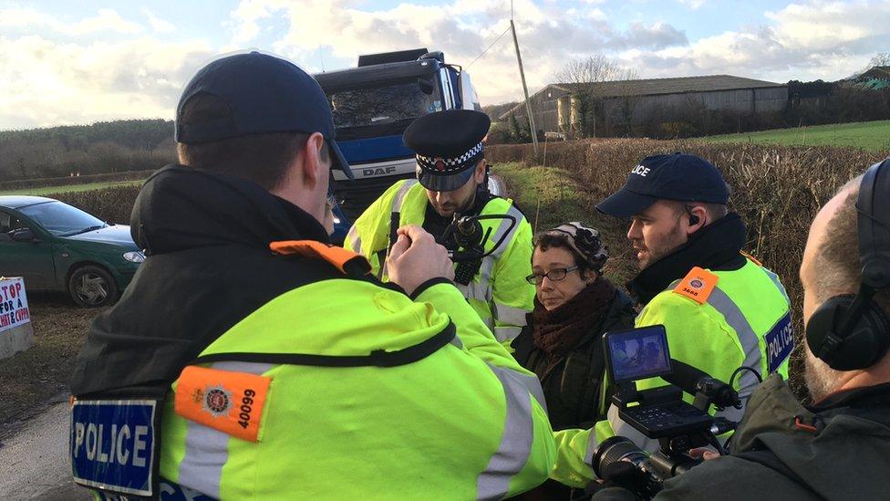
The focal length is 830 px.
What's the camera's distance to the navy baseball cap at [258, 101]? Roughly is fine.
Answer:
About 1.1 meters
Verify: the patterned headband at [584, 242] has smaller depth from the camera than the spot at [218, 338].
Answer:
Nope
how much further is the spot at [708, 297] than the spot at [155, 308] from the cam
Roughly is fine.
Answer:
About 0.4 meters
quick q: the dark brown scarf under 2.5 meters from the cam?
Answer:
Yep
At what distance from the camera does the spot at [626, 370] appear? Roughly is fine.
Answer:
About 1.3 meters
how far apart the spot at [626, 370] and the navy baseball cap at [258, 101]
Roughly is fine.
Answer:
About 0.7 meters
Find the real distance, not the image one, between the dark brown scarf at [571, 318] and the patterned headband at [584, 242]. Roughly is fine.
Answer:
About 0.2 meters
